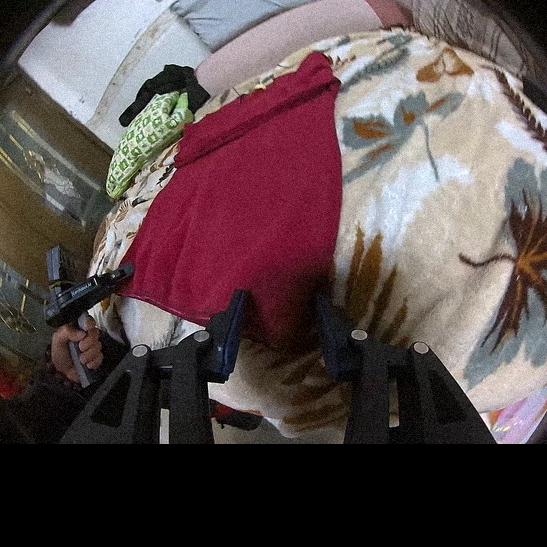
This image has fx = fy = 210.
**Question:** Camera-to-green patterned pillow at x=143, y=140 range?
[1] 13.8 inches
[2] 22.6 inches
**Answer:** [2] 22.6 inches

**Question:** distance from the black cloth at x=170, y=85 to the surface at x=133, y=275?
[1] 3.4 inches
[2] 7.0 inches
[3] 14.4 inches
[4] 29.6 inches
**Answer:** [4] 29.6 inches

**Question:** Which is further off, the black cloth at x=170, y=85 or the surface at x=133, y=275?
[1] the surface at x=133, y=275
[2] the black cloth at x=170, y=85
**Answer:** [2] the black cloth at x=170, y=85

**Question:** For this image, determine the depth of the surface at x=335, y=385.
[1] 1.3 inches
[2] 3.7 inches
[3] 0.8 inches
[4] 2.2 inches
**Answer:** [2] 3.7 inches

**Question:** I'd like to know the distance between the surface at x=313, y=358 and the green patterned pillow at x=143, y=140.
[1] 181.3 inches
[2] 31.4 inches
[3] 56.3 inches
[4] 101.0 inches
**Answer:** [2] 31.4 inches

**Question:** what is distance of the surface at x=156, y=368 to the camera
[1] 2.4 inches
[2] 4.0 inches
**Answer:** [1] 2.4 inches

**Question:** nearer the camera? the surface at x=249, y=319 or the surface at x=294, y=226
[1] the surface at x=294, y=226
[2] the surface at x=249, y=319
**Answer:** [2] the surface at x=249, y=319

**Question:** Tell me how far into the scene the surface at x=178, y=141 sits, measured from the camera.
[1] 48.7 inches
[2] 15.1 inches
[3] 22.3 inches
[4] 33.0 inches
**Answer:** [3] 22.3 inches

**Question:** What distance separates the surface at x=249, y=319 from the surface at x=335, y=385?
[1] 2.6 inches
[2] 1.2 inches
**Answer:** [1] 2.6 inches

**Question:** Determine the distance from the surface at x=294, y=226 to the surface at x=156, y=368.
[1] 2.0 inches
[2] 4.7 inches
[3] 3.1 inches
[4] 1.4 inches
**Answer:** [2] 4.7 inches

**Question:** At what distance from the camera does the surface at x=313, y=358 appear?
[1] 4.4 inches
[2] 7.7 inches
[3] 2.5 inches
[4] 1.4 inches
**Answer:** [1] 4.4 inches

